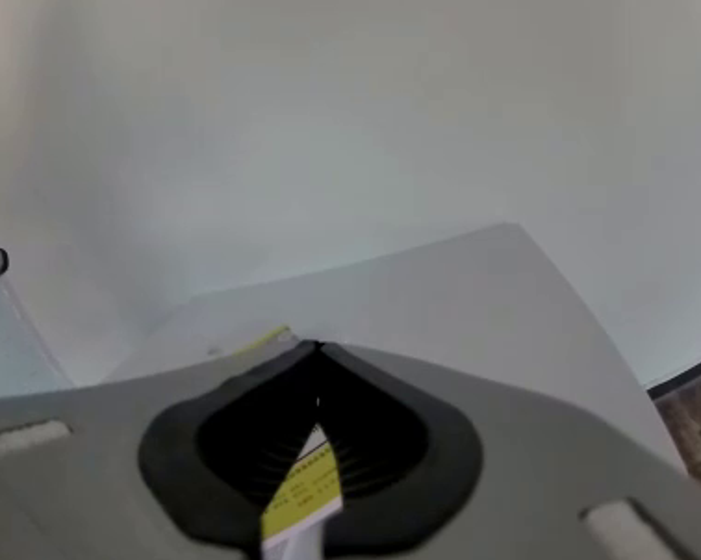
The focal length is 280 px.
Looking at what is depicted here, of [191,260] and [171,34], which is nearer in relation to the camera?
[171,34]

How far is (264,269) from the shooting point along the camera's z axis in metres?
0.624

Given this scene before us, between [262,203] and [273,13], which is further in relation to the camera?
[262,203]

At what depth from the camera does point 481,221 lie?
46.4 centimetres

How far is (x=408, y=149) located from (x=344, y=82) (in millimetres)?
153

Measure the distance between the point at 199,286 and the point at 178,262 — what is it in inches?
3.41

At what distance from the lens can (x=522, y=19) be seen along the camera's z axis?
26.8 centimetres

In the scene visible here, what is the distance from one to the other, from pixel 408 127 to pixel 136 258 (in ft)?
2.695

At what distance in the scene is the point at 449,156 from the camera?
0.413 m

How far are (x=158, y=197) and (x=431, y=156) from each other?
63.2 cm

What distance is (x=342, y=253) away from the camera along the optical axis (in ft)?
1.826

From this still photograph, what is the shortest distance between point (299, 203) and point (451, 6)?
1.394 ft

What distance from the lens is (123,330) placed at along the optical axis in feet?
2.960

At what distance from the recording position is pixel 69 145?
530 millimetres

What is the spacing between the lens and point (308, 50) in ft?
1.150

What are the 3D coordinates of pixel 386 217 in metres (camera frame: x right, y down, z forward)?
(0.067, -0.110, 0.495)

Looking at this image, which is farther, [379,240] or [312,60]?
[379,240]

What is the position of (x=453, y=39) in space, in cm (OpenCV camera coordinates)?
(16.7, -33.9, 30.7)

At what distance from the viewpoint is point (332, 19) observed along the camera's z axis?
31.6 centimetres

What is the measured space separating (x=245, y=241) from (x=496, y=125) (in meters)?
0.538

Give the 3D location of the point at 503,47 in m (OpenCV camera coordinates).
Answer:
(0.241, -0.322, 0.299)
